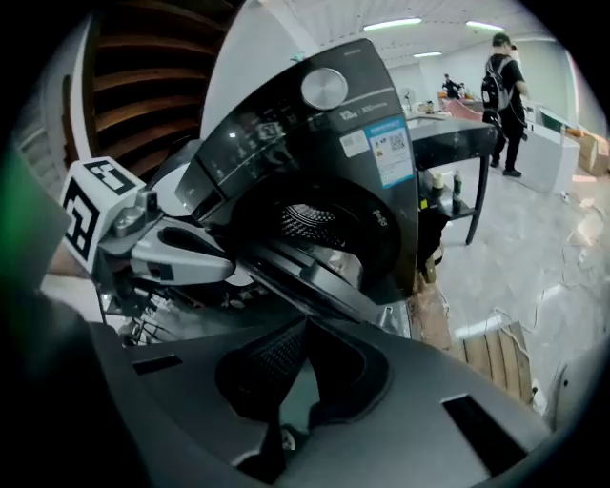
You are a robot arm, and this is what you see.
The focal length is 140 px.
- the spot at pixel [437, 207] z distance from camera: 29.1 in
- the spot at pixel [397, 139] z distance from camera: 7.1 in
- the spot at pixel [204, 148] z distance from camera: 9.0 in
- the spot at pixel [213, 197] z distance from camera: 12.5 in
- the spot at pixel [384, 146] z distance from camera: 7.5 in
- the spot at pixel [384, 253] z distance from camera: 14.7 in
